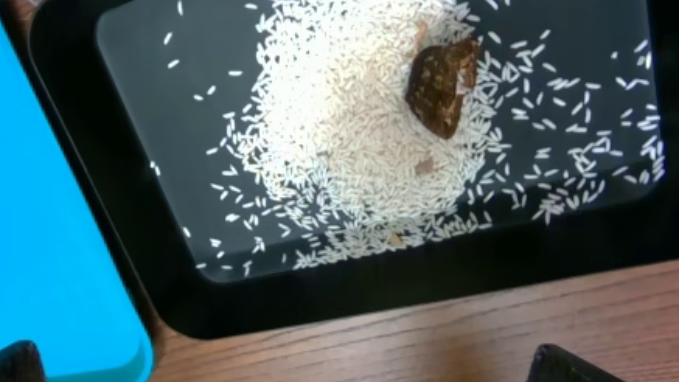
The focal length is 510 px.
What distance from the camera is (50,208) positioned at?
11.45 inches

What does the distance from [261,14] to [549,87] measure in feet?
0.449

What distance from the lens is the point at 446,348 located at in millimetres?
304

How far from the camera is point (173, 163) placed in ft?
0.887

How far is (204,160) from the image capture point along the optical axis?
0.268 m

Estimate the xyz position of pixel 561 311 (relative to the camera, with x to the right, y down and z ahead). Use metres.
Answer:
(0.119, 0.065, 0.288)

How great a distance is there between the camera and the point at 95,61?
24.6 cm

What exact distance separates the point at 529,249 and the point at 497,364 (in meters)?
0.082

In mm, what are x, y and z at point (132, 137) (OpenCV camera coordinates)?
(-113, -29, 264)

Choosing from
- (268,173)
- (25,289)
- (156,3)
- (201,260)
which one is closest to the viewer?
(156,3)

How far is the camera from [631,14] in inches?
8.94

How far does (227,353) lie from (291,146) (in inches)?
5.91

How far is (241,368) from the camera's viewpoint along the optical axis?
0.326 metres

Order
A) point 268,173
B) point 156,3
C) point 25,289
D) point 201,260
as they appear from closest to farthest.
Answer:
point 156,3, point 268,173, point 201,260, point 25,289

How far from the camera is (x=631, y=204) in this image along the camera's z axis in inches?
10.22

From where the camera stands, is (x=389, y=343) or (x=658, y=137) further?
(x=389, y=343)

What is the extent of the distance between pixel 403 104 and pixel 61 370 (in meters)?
0.302

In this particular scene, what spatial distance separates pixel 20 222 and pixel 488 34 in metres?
0.288

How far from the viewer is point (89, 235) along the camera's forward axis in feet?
0.972

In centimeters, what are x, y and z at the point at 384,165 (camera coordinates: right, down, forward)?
(2.2, -1.3, 26.0)

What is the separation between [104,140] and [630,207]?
0.264m

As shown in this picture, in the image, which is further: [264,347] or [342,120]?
[264,347]

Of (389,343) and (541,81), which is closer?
(541,81)
